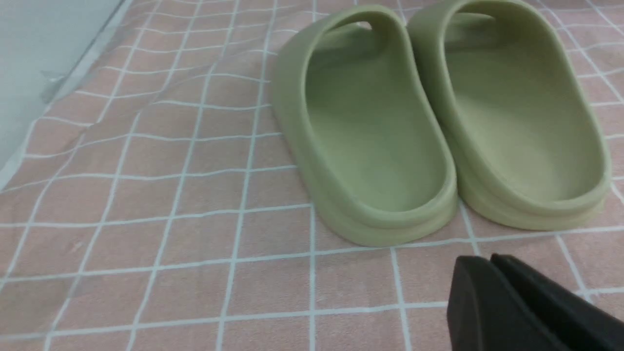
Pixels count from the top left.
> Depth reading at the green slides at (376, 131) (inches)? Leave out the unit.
12.6
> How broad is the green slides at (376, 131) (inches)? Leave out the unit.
3.9
